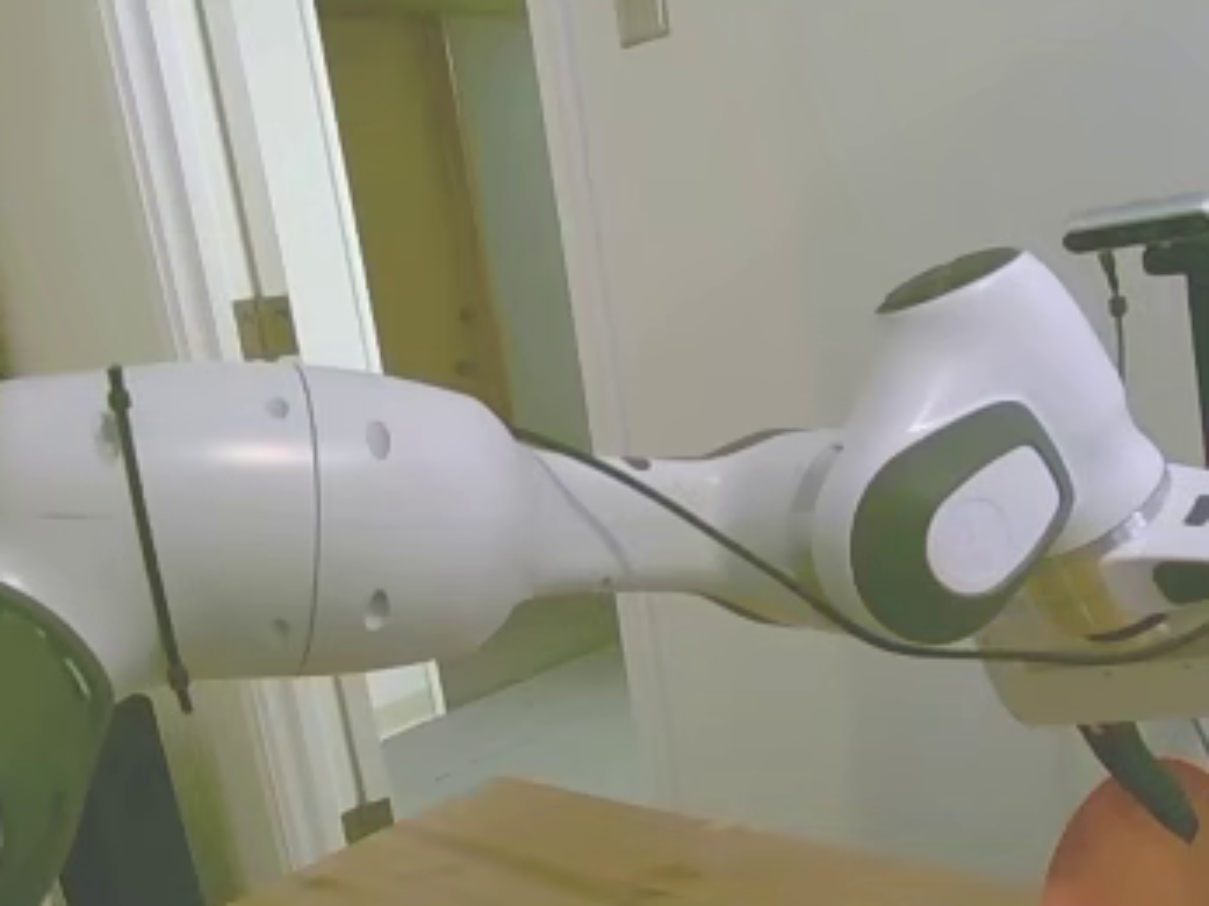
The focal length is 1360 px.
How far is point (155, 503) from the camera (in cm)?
40.8
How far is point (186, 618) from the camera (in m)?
0.422
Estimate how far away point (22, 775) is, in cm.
35.6
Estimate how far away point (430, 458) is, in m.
0.445
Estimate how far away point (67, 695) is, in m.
0.380
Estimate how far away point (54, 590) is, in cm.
40.0
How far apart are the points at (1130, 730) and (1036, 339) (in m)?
0.245
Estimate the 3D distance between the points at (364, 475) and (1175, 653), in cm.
39.9
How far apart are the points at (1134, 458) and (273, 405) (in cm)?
37.0
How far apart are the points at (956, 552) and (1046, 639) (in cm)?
16.4
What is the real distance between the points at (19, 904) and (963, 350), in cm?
40.1
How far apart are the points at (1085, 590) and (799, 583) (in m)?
0.134
